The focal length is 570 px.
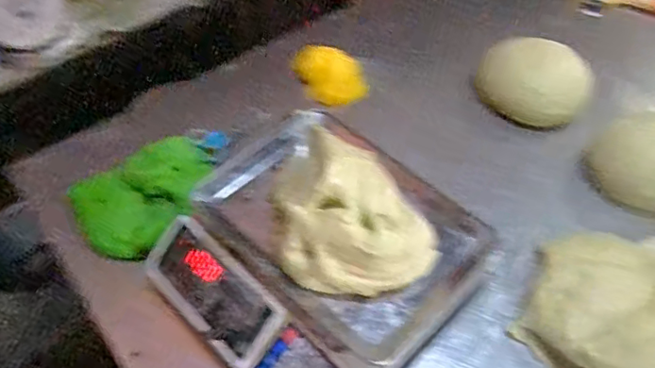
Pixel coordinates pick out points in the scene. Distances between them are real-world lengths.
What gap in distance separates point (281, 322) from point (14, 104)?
0.83 m

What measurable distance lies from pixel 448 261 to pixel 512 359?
16.2 cm

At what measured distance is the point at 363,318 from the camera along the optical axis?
626 mm

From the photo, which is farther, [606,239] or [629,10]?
[629,10]

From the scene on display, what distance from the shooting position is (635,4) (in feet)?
3.60

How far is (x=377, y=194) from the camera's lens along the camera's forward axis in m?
0.65

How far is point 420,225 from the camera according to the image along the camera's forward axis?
655 mm

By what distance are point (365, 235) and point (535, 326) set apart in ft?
0.83

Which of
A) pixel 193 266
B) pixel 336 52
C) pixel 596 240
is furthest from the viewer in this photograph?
pixel 336 52

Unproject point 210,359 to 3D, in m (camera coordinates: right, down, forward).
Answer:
(-0.137, 0.207, 0.676)

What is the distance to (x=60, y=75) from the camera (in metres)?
1.19

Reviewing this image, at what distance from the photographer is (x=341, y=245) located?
627mm

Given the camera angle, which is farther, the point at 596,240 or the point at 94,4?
the point at 94,4

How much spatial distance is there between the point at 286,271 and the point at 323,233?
6.0 cm

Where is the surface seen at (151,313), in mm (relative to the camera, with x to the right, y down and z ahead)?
(-224, 165, 729)

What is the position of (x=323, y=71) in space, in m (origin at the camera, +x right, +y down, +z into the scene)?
(-0.008, -0.199, 1.014)

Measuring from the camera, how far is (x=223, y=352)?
66.6 cm

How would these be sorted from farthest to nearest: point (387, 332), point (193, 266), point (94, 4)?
point (94, 4)
point (193, 266)
point (387, 332)

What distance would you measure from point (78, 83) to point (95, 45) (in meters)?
0.09

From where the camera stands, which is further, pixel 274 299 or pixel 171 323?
pixel 171 323

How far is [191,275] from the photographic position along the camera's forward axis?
69.5 centimetres

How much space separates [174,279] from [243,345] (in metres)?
0.12

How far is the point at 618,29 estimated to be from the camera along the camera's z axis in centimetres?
112.6
